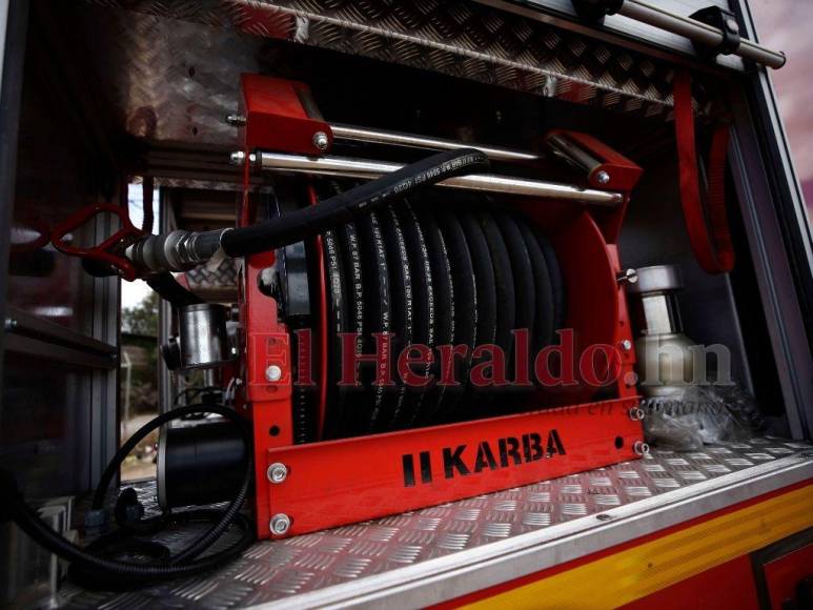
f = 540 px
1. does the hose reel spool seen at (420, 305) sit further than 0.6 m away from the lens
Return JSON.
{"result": true}
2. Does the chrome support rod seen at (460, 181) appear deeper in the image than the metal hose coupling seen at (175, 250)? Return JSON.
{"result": true}
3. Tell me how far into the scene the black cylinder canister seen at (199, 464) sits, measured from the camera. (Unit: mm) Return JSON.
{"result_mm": 737}
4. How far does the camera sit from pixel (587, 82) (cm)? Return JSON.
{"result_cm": 97.3}
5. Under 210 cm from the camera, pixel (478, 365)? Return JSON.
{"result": true}
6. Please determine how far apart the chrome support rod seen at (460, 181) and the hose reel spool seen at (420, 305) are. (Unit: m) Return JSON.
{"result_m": 0.213}
